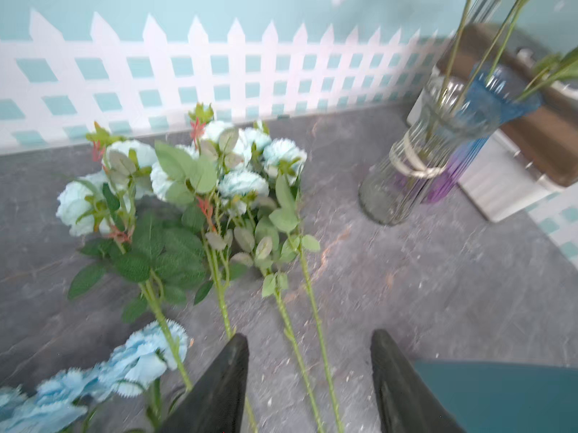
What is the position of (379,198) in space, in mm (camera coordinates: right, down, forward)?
(153, -28, 394)

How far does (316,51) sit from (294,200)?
0.320 metres

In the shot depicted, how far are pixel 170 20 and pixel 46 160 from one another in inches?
10.51

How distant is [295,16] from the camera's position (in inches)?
16.27

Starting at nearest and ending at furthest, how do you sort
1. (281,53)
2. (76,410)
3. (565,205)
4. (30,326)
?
(76,410) < (30,326) < (281,53) < (565,205)

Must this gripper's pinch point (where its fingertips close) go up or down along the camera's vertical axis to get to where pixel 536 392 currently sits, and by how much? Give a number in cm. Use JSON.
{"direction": "down", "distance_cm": 6.8}

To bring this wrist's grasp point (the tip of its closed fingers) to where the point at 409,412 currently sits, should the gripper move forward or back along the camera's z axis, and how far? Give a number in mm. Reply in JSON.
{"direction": "back", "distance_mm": 36}

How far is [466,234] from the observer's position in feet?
1.501

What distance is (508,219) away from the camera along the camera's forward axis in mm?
498

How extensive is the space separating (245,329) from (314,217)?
0.196 meters

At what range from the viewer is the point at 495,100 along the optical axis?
0.958 feet

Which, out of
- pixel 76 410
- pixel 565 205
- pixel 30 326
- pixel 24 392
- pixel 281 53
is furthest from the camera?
pixel 565 205

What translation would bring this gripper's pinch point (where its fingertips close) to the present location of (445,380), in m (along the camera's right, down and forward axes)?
(0.150, 0.106, 0.138)

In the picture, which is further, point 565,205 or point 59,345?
point 565,205

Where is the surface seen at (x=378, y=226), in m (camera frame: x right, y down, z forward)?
(0.165, 0.017, 0.433)

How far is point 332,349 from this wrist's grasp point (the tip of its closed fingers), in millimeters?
260

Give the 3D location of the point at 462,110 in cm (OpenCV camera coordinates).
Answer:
(23.3, -13.2, 30.2)

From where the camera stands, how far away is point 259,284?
34.8 centimetres

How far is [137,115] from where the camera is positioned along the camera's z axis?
0.446 m

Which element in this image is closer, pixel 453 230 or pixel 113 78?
pixel 113 78

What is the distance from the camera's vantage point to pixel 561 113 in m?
0.352

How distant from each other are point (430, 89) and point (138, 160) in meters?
0.392

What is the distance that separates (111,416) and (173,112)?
42.3 cm

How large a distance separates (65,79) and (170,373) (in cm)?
40.3

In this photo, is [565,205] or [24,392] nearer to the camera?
[24,392]

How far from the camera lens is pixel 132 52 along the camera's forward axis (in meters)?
0.372

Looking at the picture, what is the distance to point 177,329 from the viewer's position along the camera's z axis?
274 mm
